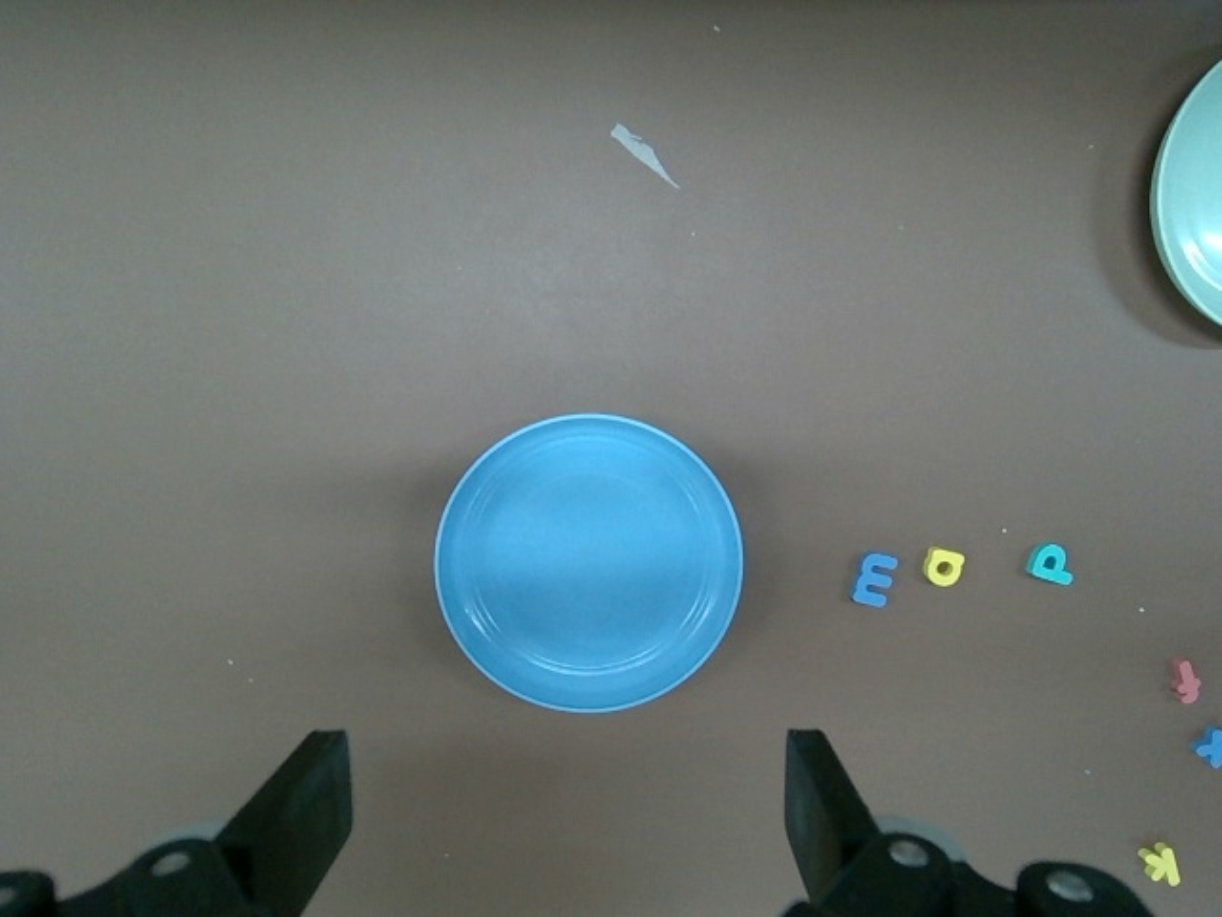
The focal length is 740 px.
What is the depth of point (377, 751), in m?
0.51
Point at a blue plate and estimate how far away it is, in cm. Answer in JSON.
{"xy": [587, 562], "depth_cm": 49.4}
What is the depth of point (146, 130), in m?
0.44
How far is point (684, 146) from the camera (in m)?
0.46
